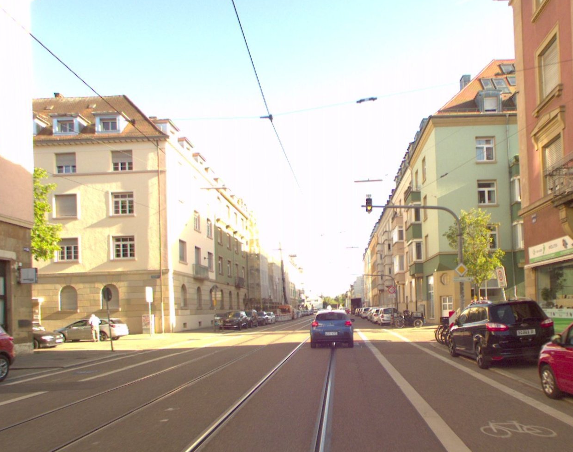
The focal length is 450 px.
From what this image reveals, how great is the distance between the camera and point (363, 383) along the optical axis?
8545 mm

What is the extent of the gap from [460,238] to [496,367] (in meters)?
19.7

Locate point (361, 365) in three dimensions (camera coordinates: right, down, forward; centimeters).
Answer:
(199, 361, 1123)

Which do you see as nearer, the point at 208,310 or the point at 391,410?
the point at 391,410

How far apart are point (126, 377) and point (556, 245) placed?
1379 cm

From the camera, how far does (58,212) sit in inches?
1426

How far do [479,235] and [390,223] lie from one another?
34.5 meters

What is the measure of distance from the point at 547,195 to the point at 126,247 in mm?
33917

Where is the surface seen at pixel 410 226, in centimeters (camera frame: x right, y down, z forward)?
(1117, 9, 3968)

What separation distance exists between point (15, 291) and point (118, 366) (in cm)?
709

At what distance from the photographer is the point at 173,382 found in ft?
32.4

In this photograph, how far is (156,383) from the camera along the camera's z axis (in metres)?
9.79

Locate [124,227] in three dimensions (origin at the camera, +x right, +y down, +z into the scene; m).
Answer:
(-11.89, 0.36, 35.24)

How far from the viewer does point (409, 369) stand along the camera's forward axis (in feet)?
33.8

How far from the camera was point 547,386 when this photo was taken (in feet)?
22.4

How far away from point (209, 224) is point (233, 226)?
9.53 m

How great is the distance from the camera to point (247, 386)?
28.9 feet

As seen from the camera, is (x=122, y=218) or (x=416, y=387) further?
(x=122, y=218)

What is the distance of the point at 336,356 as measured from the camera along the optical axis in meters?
13.7

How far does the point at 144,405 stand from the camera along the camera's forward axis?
7505 millimetres

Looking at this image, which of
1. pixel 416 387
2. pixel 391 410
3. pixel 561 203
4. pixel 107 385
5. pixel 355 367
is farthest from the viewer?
pixel 561 203

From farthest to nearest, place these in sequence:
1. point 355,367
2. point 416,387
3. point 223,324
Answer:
point 223,324
point 355,367
point 416,387

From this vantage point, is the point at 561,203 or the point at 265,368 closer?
the point at 265,368
